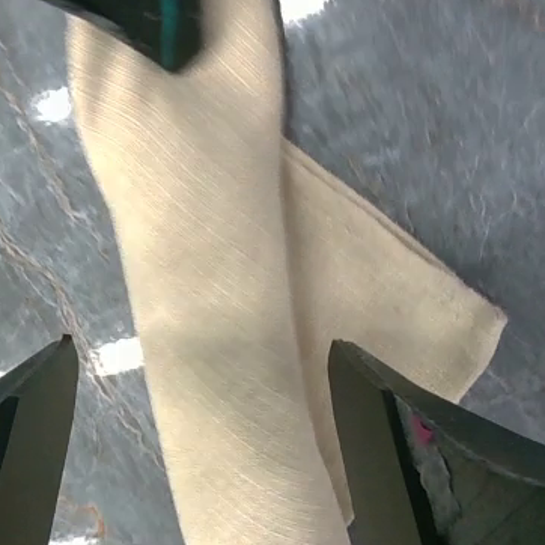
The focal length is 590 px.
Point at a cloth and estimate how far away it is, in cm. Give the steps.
Position in the image: (258, 261)
Edge pixels: (135, 318), (418, 245)
Size in pixels = sqrt((418 - 135)^2 + (318 - 245)^2) = 292 px
Physical size ≈ 8.9 cm
Distance from the camera = focal length * physical size / size in pixels = 590 * 8.9 / 292 = 18.0 cm
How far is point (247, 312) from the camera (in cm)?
16.6
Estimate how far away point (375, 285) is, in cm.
18.5
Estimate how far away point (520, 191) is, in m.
0.169
